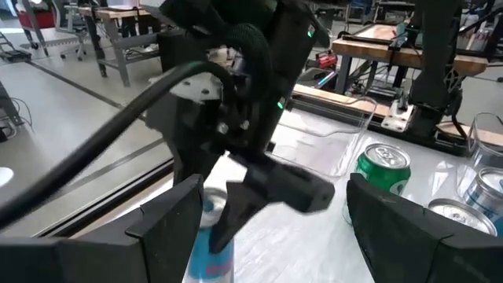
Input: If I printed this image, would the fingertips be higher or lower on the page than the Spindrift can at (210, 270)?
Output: The fingertips are higher in the image.
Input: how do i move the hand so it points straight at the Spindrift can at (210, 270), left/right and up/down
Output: Slide 4.8cm to the left and 12.2cm down.
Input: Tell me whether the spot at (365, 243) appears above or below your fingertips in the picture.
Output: The spot at (365, 243) appears below the fingertips in the picture.
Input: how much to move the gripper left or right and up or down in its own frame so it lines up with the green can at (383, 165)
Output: Move 15.0cm to the right and 7.7cm down.
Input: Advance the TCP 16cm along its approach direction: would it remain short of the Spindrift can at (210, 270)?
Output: Nope
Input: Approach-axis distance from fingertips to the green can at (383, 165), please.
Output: Roughly 19.0cm.
